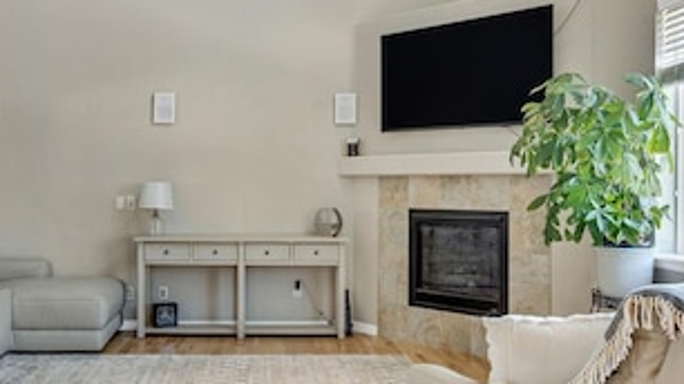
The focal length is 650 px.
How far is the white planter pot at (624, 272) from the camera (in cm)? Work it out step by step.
Endpoints: (595, 272), (653, 272)
Actual size ≈ 30.2 cm
Size in pixels = 653 − 595 = 58 px
Distance = focal length × actual size / size in pixels = 650 × 30.2 / 58 = 338.4 cm
